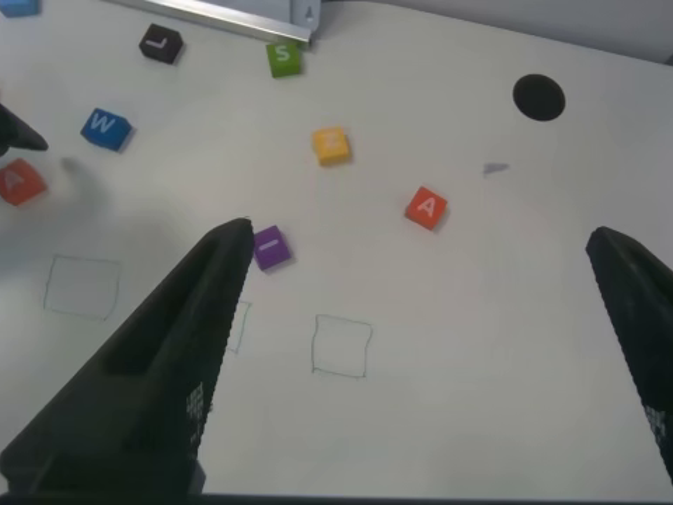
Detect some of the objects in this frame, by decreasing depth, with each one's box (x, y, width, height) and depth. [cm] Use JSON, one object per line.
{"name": "green letter block", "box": [266, 43, 35, 36], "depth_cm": 45.3}
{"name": "black letter block", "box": [140, 24, 44, 41], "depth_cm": 44.2}
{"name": "yellow letter block", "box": [313, 128, 38, 39], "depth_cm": 43.3}
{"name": "red letter block", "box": [405, 187, 42, 43], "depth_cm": 42.7}
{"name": "blue letter block", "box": [81, 108, 51, 44], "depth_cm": 41.3}
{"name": "purple letter block", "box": [255, 226, 37, 45], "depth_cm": 40.0}

